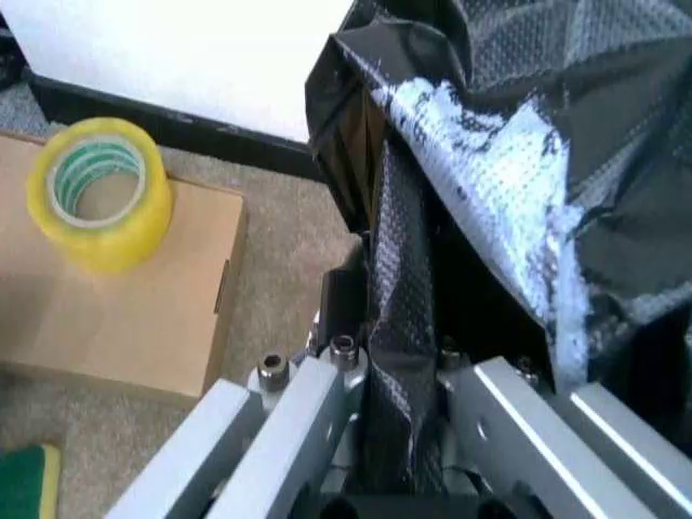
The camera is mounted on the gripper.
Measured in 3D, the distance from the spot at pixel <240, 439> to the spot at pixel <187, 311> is 32.2 cm.
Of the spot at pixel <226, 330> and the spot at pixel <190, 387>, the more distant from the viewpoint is the spot at pixel <226, 330>.
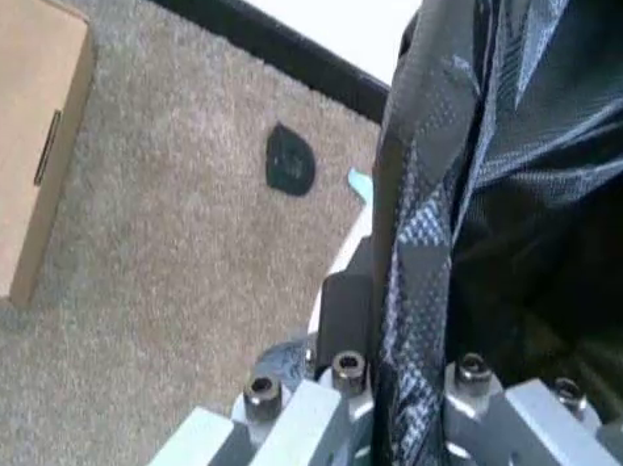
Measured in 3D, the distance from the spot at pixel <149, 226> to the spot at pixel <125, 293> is 5.3 cm.
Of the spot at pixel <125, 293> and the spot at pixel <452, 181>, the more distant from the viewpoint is the spot at pixel <125, 293>.
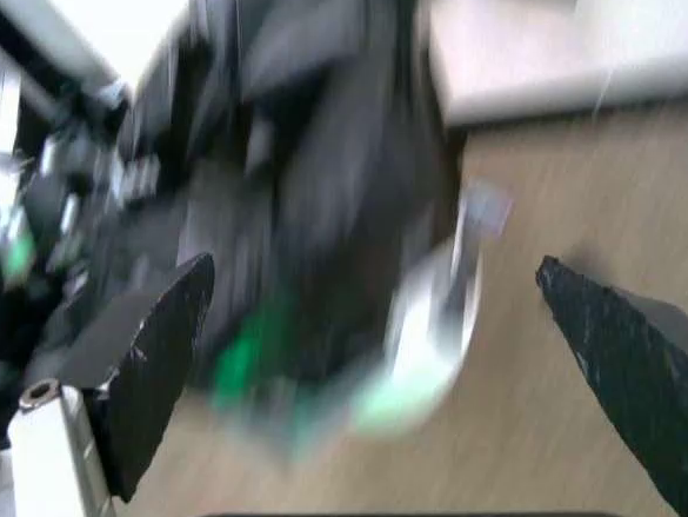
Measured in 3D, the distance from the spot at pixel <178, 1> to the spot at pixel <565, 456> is 66.6 cm.
